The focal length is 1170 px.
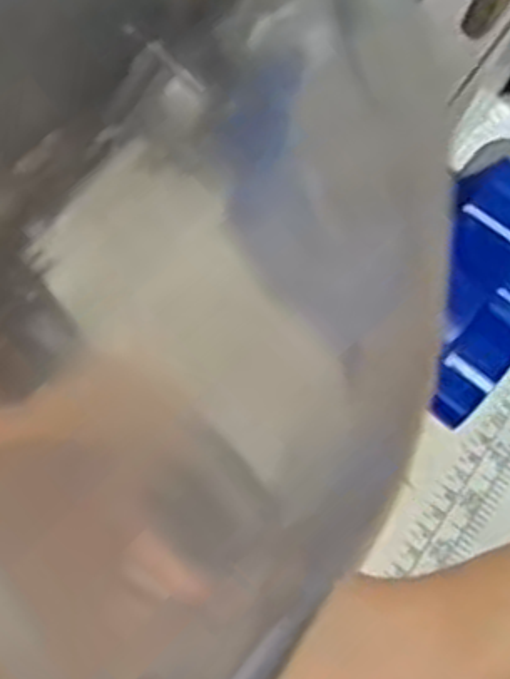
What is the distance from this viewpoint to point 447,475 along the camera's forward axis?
503 millimetres

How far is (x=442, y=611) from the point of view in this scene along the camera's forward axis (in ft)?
0.881

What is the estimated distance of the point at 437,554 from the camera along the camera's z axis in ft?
1.593

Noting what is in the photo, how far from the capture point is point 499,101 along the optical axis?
605 millimetres

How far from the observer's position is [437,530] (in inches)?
19.27

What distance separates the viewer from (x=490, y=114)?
0.604 m

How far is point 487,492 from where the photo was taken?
50.2 cm
